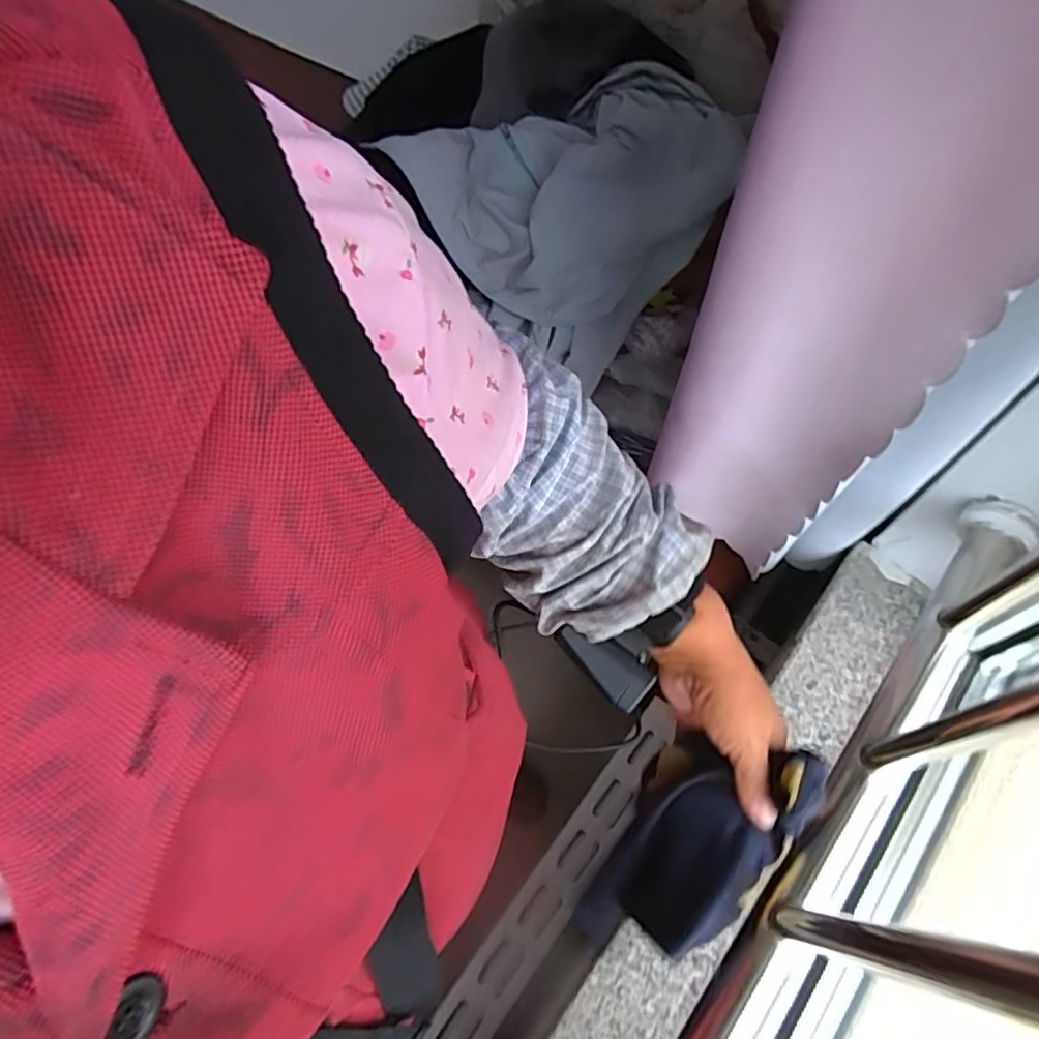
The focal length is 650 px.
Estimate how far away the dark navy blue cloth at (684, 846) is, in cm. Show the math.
Edge pixels: (782, 750), (674, 960)
Actual size ≈ 15.3 cm
Size in the image = √((782 − 674)² + (960 − 750)²) = 236 px
Depth = focal length × actual size / size in the image = 650 × 15.3 / 236 = 42.1 cm
